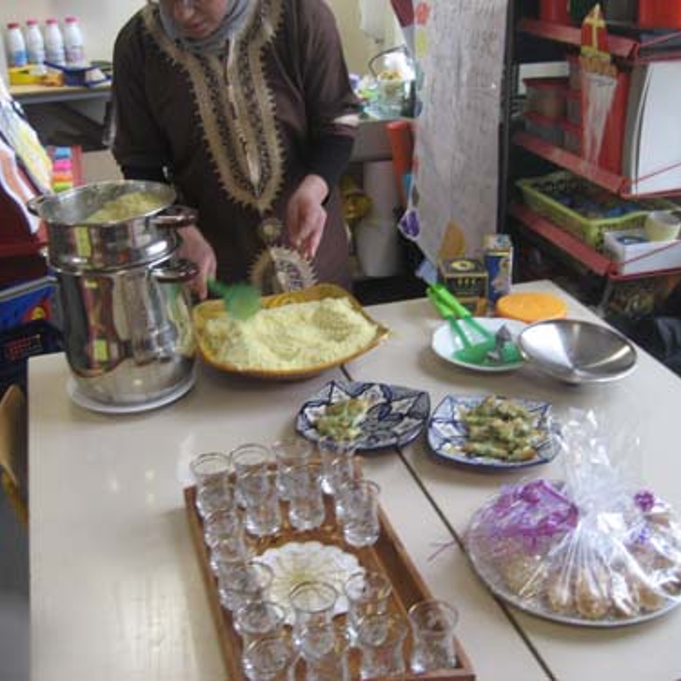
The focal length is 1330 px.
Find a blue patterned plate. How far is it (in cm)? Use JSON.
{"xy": [380, 418], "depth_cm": 233.5}
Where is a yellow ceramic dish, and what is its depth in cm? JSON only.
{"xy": [275, 302], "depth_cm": 267.8}
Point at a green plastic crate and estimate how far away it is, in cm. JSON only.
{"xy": [578, 220], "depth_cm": 356.1}
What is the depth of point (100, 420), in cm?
238.9
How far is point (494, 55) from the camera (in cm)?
379.0
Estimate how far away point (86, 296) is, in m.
2.295
